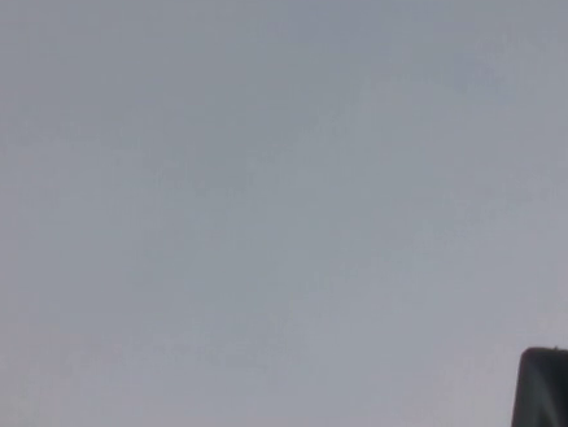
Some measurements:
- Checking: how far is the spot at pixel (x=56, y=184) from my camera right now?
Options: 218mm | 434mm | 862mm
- 434mm
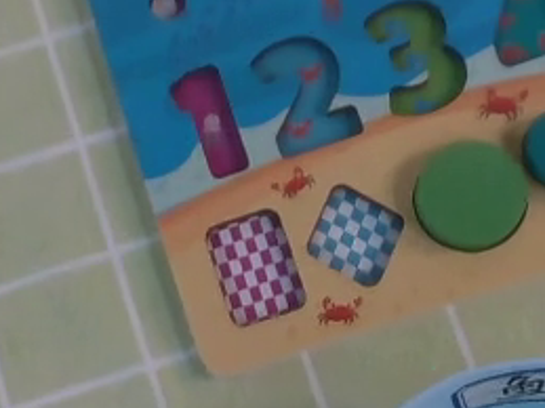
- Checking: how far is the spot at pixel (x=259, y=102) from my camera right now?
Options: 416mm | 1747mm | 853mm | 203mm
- 416mm
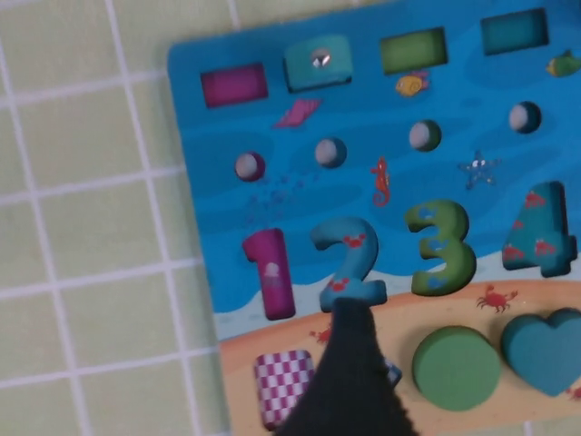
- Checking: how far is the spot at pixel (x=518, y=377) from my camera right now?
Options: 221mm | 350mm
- 221mm
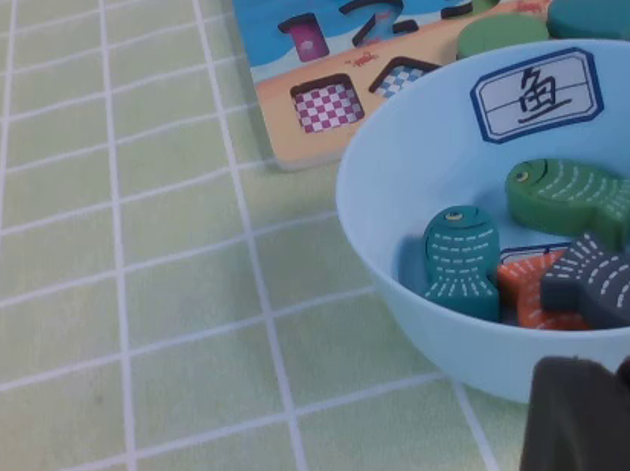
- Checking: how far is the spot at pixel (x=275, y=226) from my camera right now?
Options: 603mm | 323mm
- 323mm
